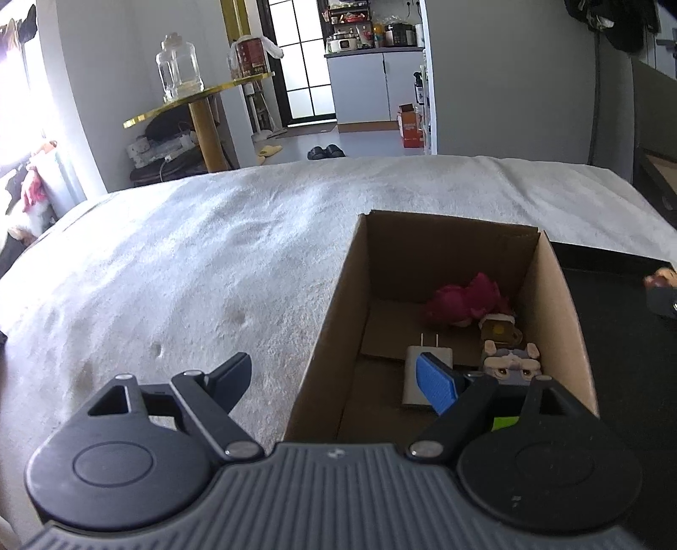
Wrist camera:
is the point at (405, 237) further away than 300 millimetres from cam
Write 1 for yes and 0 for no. 0
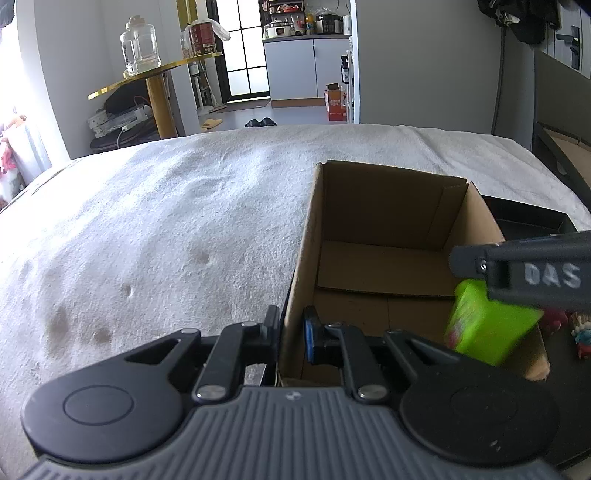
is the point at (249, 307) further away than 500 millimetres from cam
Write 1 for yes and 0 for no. 0
